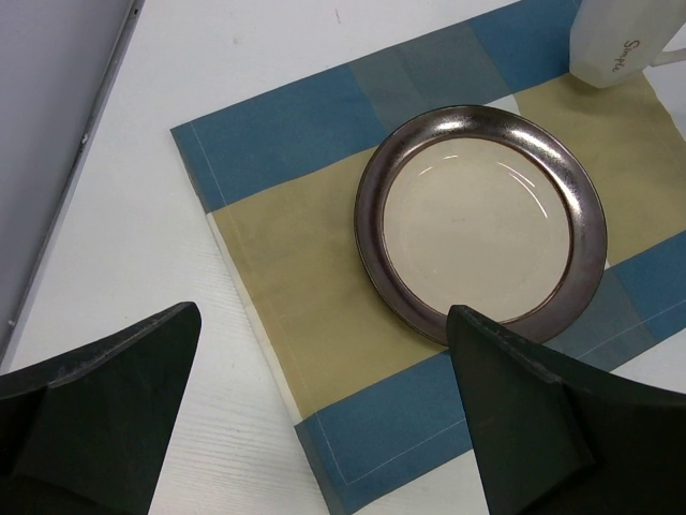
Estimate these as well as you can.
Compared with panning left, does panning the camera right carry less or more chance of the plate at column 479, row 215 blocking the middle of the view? more
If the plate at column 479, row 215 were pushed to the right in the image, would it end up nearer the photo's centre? no
